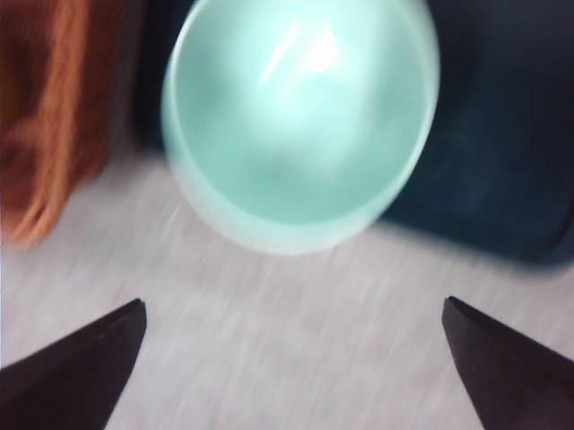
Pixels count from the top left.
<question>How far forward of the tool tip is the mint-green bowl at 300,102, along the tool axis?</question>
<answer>12.8 cm</answer>
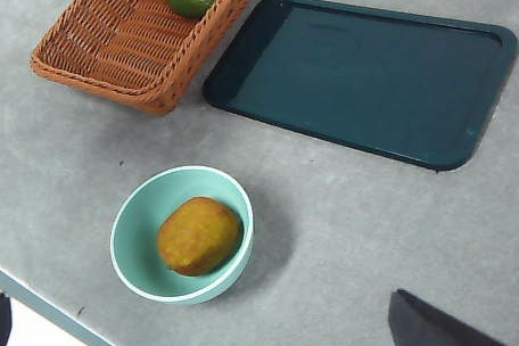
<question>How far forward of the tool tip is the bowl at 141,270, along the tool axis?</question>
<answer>26.6 cm</answer>
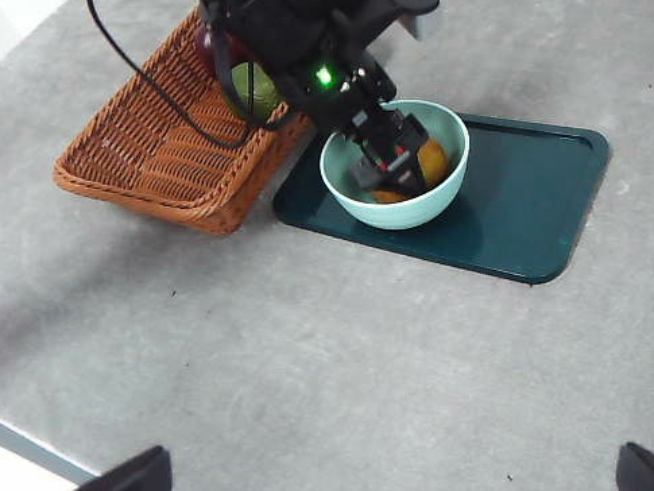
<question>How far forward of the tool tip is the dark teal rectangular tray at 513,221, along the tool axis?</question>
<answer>38.2 cm</answer>
